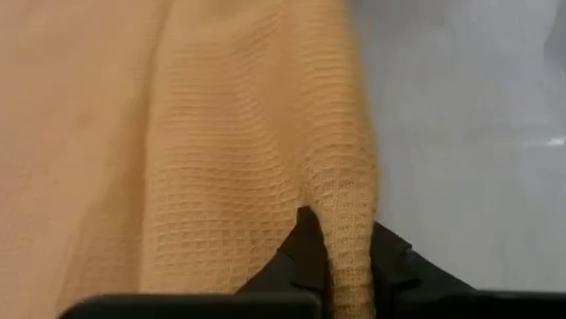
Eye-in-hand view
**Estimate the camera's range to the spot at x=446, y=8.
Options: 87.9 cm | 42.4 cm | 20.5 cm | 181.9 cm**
20.5 cm

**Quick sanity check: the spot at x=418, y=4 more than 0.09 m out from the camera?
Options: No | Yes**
Yes

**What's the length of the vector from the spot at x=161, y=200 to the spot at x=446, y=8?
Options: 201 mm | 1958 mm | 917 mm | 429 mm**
201 mm

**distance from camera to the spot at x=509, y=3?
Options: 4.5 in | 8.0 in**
8.0 in

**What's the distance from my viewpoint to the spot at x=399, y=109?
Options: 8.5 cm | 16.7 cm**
16.7 cm

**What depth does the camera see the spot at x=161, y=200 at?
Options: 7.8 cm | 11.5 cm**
11.5 cm

